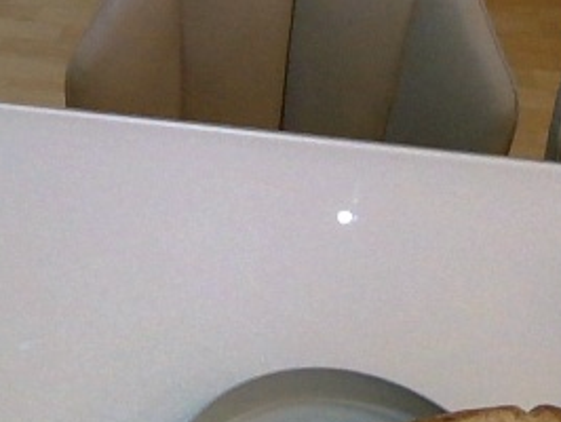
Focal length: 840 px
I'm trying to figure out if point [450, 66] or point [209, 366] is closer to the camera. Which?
Point [209, 366].
